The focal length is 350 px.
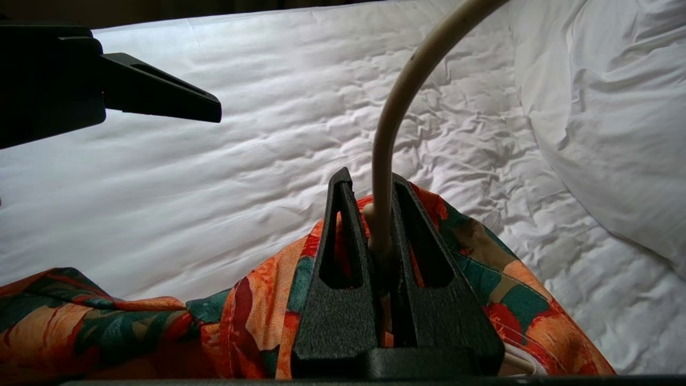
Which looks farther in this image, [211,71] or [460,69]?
[460,69]

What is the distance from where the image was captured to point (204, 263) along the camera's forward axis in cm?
50.4

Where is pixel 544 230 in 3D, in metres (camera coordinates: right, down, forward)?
(0.418, 0.077, 0.716)

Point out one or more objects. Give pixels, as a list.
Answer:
- shirt (258,300)
- cream hanger (396,107)

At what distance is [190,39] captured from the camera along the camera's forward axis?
688 mm

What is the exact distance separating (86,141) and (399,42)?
0.711m

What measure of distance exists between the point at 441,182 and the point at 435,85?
280 mm

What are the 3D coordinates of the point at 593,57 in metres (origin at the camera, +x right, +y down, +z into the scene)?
(0.560, -0.308, 0.769)

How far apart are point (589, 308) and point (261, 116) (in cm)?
72.4

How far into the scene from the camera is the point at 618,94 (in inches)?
28.46

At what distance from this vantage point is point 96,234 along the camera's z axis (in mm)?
484

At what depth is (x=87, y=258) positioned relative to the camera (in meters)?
0.467

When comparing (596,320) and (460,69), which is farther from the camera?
(460,69)

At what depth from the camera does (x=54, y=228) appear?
47.2 cm

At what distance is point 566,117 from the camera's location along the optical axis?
774 millimetres

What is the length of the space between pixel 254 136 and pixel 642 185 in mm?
777

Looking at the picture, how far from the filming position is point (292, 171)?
2.040 feet

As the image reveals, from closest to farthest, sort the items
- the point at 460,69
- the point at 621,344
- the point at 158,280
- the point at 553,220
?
the point at 158,280, the point at 621,344, the point at 553,220, the point at 460,69
